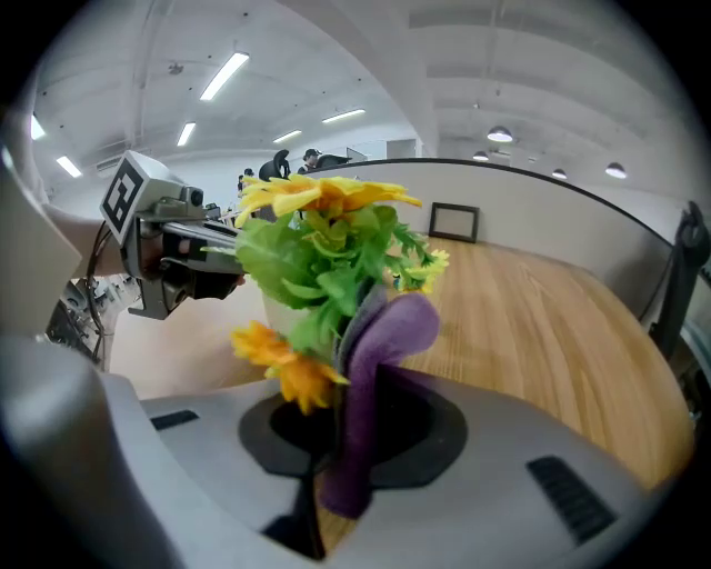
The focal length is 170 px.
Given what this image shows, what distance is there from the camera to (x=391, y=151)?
3.753m

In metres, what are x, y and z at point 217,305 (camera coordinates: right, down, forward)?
(-0.236, 0.042, 0.237)

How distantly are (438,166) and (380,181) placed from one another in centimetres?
20.3

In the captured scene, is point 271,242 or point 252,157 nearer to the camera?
point 271,242

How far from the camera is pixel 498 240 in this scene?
0.438 m

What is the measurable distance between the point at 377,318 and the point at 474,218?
0.540 m

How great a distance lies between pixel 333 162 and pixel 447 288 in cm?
130.1

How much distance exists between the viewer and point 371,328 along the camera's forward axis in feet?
0.326

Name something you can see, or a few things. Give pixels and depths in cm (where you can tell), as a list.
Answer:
- purple cloth (372,390): 8.6 cm
- small orange bloom (283,368)
- pale pot (279,315)

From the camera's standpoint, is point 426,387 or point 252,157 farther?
point 252,157

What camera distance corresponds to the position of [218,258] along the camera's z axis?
0.376 feet

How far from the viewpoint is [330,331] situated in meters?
0.095

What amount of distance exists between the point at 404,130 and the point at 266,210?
445.8 centimetres

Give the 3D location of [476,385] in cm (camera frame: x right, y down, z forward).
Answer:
(11.0, 9.4, 11.7)

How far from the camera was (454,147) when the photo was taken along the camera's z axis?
385.4 cm

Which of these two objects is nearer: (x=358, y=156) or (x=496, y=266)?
(x=496, y=266)

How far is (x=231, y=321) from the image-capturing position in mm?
205

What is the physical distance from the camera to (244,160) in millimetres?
3906
